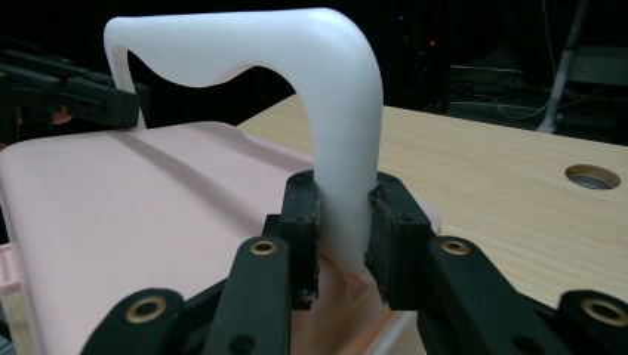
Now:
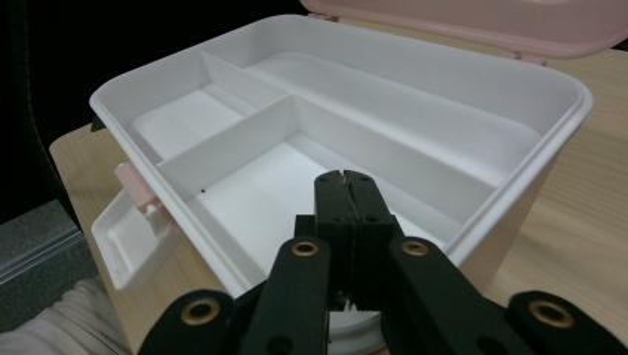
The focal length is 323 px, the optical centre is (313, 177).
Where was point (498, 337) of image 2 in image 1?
on the gripper
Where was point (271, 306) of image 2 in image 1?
on the gripper
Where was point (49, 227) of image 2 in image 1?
out of view
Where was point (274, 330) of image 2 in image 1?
on the gripper
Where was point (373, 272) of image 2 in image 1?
on the gripper
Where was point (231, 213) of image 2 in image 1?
out of view
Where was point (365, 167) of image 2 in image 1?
hidden
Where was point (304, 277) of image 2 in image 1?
on the gripper
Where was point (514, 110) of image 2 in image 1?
hidden
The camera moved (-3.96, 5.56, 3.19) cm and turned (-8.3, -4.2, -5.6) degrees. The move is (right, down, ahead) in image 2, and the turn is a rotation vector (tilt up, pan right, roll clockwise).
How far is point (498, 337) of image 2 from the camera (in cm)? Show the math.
Same point in image 1: it moves with the camera, so can't triangulate
Depth ≈ 4.7 cm
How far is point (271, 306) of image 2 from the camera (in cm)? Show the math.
Same point in image 1: it moves with the camera, so can't triangulate
Depth ≈ 5.3 cm
